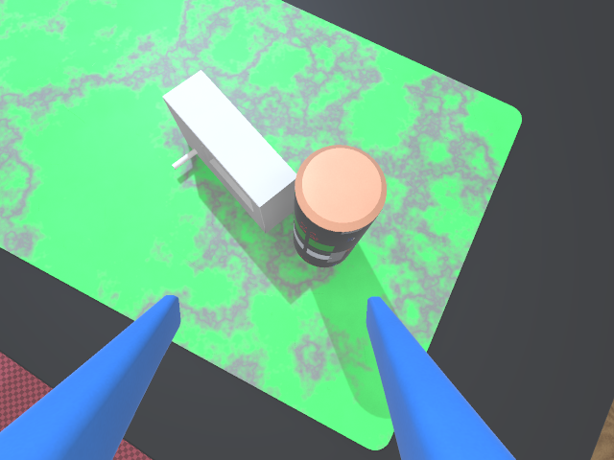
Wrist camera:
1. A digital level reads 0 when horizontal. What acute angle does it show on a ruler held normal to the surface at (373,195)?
around 90°
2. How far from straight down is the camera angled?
around 15°
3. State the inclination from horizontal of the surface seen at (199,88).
around 0°
